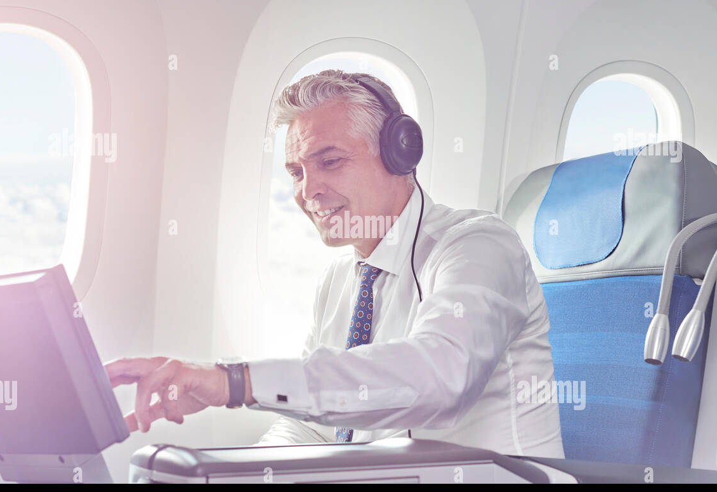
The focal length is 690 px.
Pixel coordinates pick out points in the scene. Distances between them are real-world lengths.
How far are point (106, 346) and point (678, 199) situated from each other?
1.63 metres

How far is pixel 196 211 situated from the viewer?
2214 mm

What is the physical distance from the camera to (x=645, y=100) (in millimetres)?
2887

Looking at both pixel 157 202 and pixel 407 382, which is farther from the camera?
pixel 157 202

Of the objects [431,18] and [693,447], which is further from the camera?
[431,18]

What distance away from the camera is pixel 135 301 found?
214 centimetres

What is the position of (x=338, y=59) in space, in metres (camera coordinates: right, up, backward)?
(-0.07, 0.65, -2.42)

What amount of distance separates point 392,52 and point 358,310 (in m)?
1.37

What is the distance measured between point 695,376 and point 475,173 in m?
1.43

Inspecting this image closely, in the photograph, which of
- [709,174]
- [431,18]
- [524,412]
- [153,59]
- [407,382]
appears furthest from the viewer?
[431,18]

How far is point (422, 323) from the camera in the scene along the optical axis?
0.98 meters

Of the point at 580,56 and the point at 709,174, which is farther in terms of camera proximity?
the point at 580,56

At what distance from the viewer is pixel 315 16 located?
2295mm

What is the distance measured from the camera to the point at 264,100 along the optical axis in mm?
2265

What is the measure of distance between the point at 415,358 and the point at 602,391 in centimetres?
68

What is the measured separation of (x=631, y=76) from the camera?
2.85 m

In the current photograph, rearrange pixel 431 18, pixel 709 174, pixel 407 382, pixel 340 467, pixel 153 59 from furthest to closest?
pixel 431 18 > pixel 153 59 > pixel 709 174 > pixel 407 382 > pixel 340 467

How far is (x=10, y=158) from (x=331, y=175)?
1143 millimetres

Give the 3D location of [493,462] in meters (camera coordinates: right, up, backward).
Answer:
(0.15, -0.24, -0.77)

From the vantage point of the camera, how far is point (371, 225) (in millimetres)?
1453

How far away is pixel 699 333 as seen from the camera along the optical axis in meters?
1.13

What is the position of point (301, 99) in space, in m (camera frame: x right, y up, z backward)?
(-0.12, 0.32, -1.51)

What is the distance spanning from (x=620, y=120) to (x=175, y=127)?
1.81 metres
